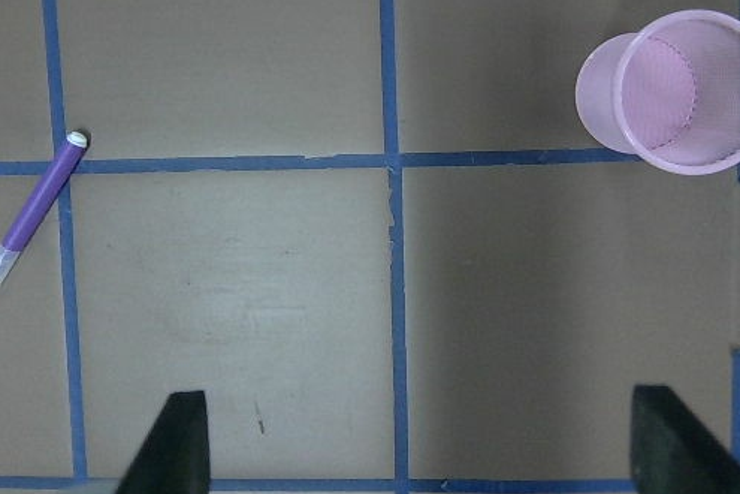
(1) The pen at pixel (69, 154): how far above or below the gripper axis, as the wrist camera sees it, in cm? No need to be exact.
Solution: up: 2 centimetres
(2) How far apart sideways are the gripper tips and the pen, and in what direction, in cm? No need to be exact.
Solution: left: 22 centimetres
